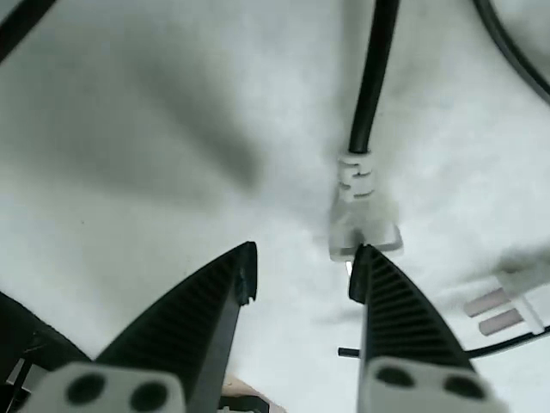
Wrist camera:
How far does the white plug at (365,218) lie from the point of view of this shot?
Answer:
12.4 centimetres
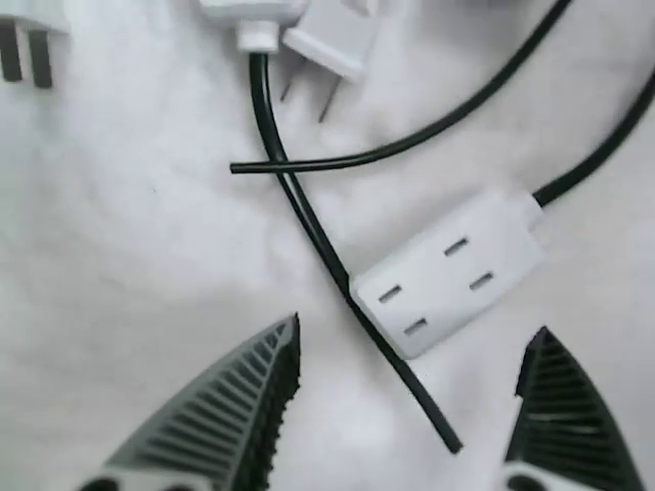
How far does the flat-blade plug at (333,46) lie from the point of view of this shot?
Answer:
12.1 centimetres
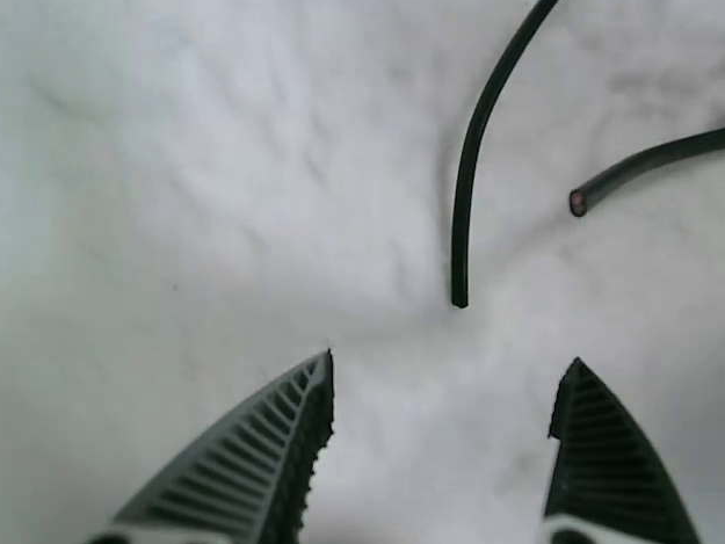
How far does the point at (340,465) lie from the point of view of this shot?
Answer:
16.0 centimetres
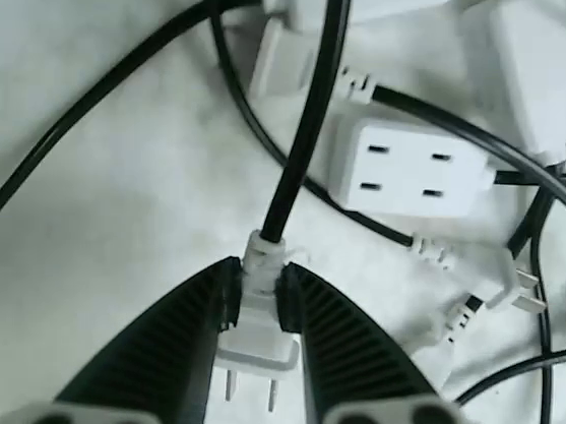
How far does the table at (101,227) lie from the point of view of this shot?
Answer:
16.9 centimetres
